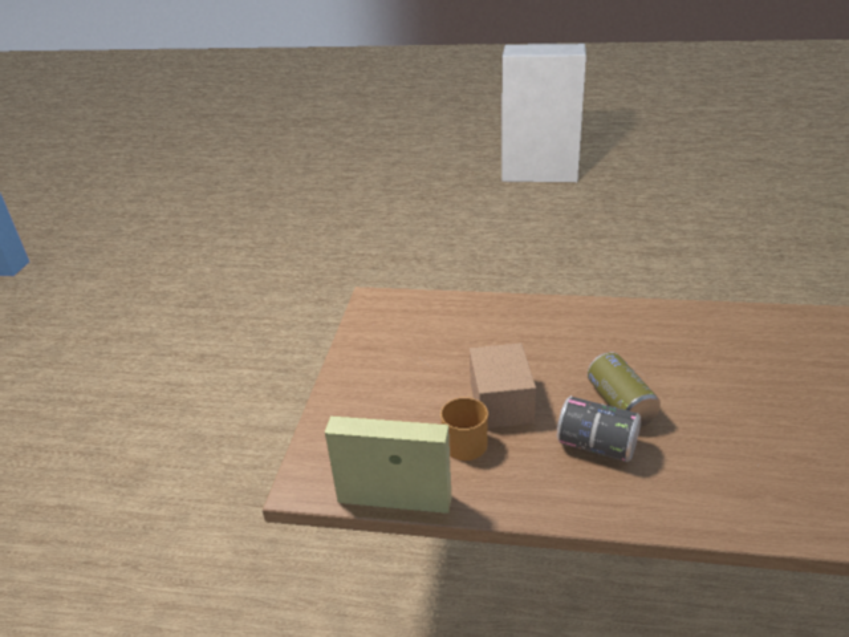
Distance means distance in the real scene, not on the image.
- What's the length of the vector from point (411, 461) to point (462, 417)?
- 7.5 inches
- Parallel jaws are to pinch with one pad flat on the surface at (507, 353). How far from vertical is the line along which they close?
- 0 deg
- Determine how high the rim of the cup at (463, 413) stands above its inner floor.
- 2.5 inches
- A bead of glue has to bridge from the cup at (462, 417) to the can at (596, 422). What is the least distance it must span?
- 4.1 inches
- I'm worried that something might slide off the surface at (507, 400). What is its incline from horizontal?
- 90 deg
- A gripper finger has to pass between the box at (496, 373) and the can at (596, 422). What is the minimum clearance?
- 1.9 inches
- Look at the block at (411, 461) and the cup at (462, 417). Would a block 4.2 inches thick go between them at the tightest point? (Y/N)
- N
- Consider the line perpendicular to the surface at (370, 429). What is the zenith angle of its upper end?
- 1 deg
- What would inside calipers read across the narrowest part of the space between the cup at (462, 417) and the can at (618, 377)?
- 7.9 inches
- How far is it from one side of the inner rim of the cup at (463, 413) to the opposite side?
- 2.7 inches
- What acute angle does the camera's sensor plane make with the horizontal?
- 55 deg
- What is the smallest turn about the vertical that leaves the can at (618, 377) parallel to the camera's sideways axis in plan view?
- 71 deg
